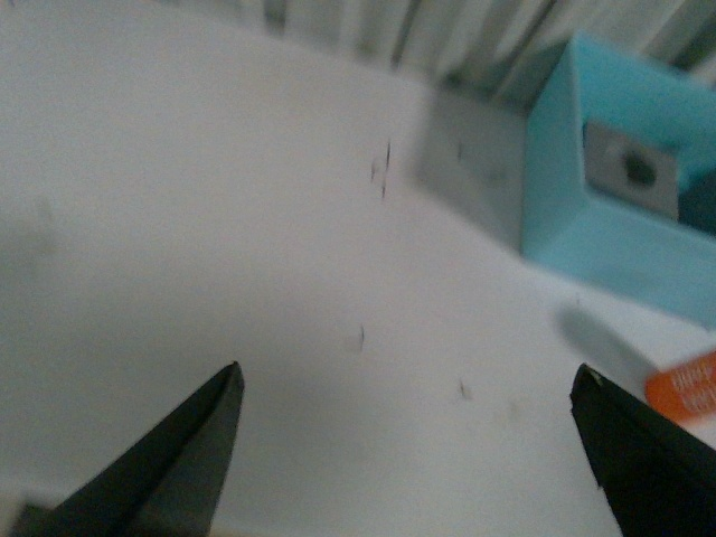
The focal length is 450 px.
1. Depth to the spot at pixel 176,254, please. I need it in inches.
About 13.7 inches
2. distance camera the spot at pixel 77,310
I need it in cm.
About 30.9 centimetres
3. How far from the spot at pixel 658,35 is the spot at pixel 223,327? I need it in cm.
About 50.7 centimetres
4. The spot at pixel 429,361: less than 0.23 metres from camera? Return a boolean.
False
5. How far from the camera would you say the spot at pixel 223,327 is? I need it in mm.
About 327 millimetres
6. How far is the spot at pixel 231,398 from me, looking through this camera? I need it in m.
About 0.092 metres
